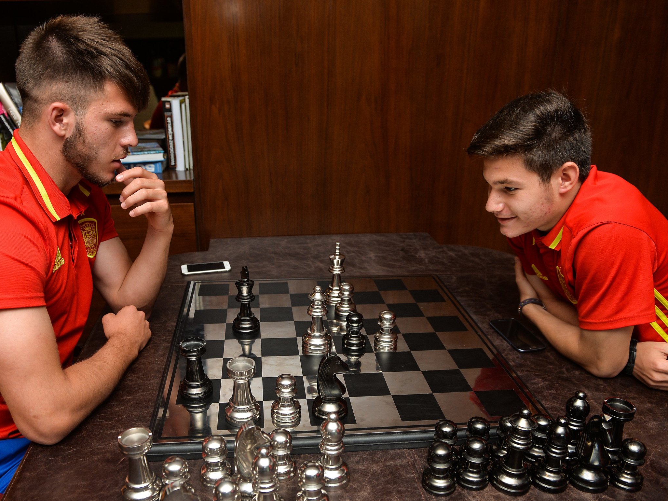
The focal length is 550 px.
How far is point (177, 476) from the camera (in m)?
1.004
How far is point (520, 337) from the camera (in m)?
1.598
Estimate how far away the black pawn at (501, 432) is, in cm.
108.5
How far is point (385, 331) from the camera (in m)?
1.560
